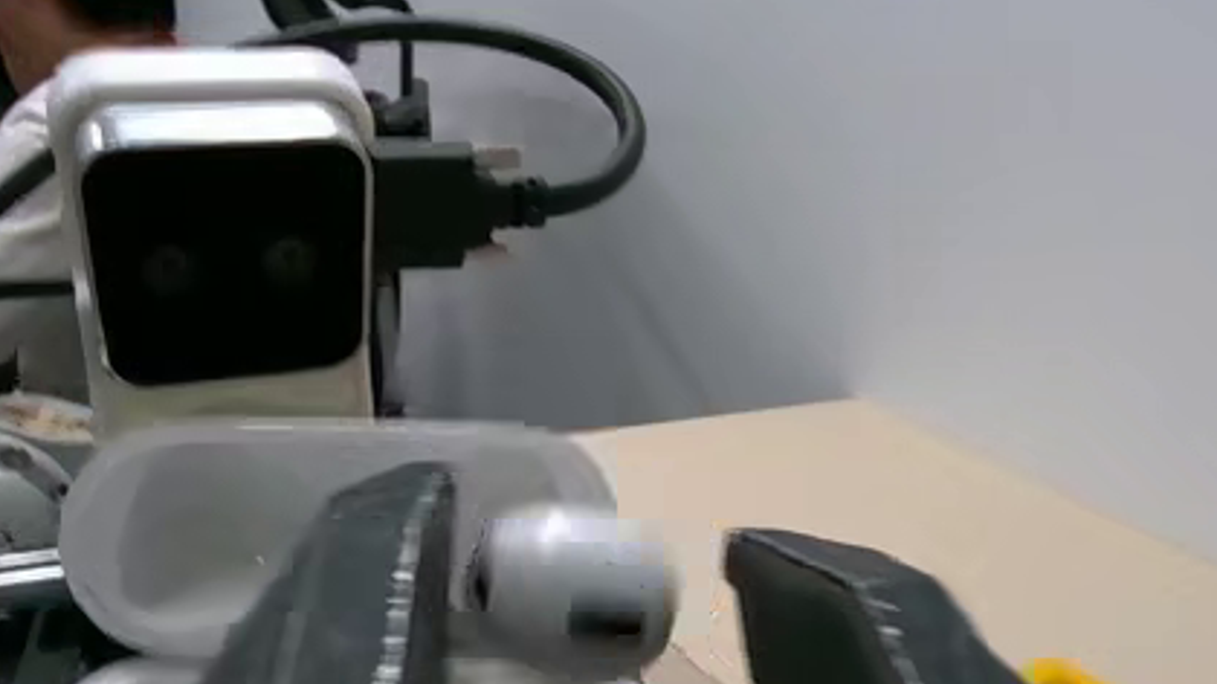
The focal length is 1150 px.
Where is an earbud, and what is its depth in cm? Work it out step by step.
Location: (572, 586)
Opposite edges: (471, 577), (672, 604)
Size in pixels = √((672 - 471)² + (604 - 577)²) = 203 px
Real size ≈ 1.8 cm
Depth = focal length × real size / size in pixels = 1150 × 1.8 / 203 = 10.2 cm
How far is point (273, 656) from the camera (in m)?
0.07
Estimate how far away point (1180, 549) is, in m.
0.71
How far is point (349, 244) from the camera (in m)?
0.17
